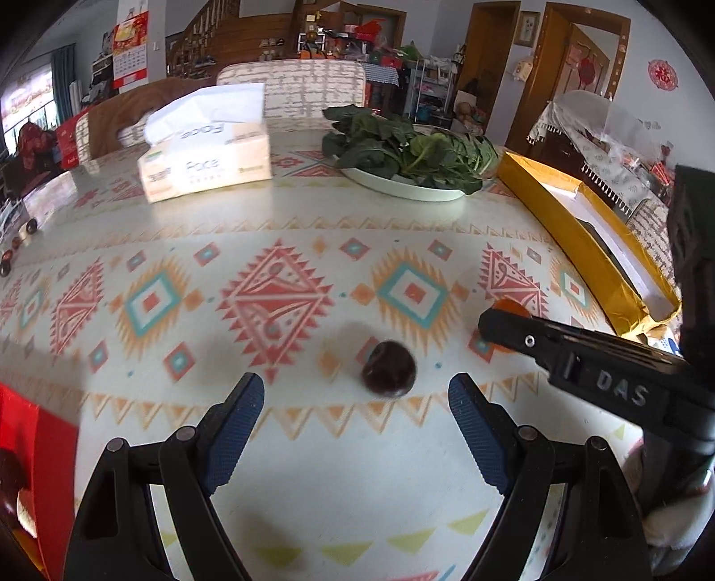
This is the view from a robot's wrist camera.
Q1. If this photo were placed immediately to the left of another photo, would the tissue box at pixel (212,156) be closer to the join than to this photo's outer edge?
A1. no

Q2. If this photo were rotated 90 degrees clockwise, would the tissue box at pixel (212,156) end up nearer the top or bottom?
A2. top

